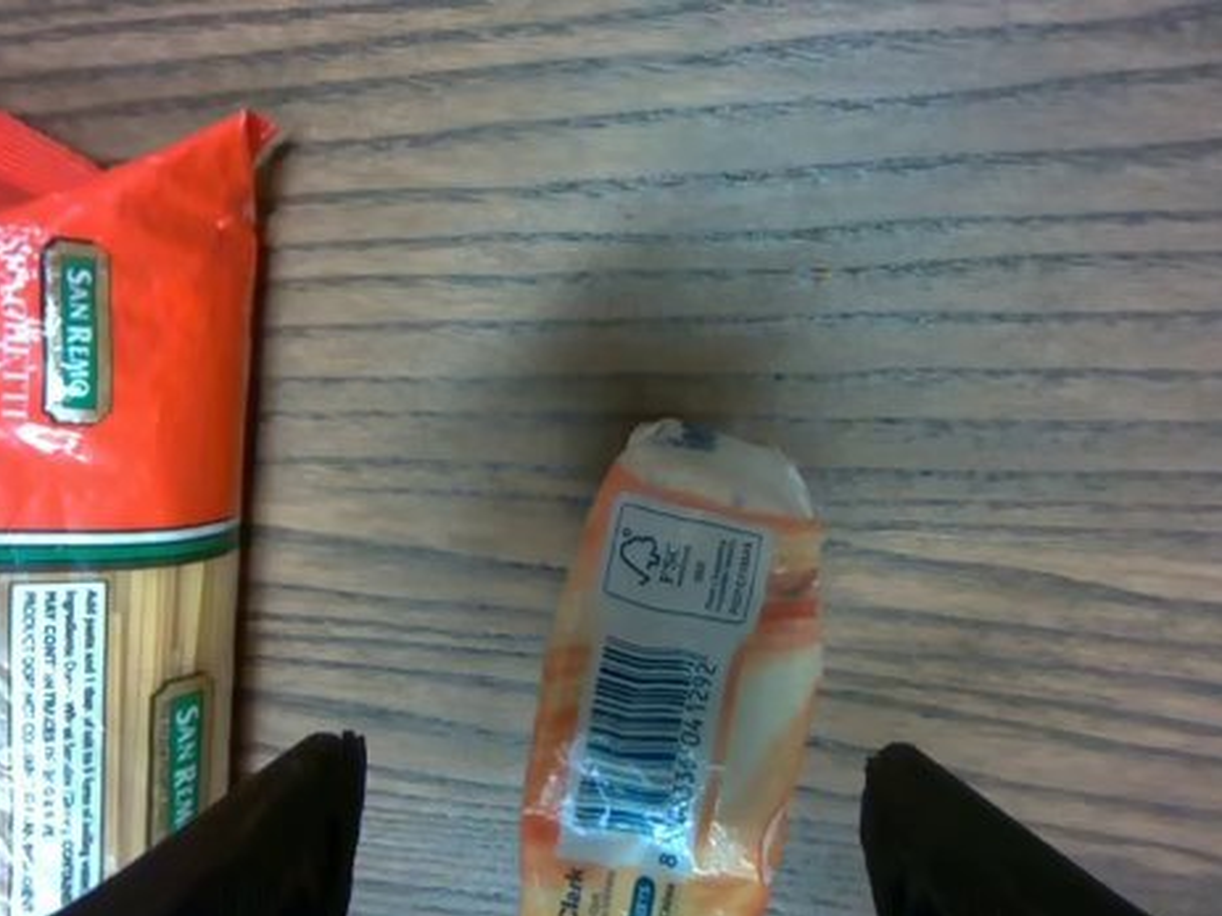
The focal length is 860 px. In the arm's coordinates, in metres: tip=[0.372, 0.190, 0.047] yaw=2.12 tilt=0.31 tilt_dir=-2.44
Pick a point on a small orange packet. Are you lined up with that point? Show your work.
Small orange packet: pixel (674, 692)
Where the gripper would land: (611, 779)
Error right in the image ≈ 0.006 m
Error up in the image ≈ 0.010 m
Image right, in the arm's axes = (cos(yaw), sin(yaw)) = (cos(2.12), sin(2.12)) = (-0.522, 0.853)
Image up, in the arm's axes = (-sin(yaw), cos(yaw)) = (-0.853, -0.522)
Move = error right * image right + error up * image up = 0.006 * (-0.522, 0.853) + 0.010 * (-0.853, -0.522) = (-0.012, 0.000) m
Target = tip + move = (0.372, 0.190) + (-0.012, 0.000) = (0.360, 0.190) m
Length of the move = sqrt((-0.012)^2 + 0.000^2) = 0.012 m
Lined up (within 0.02 m)? 0.012 < 0.02, so yes
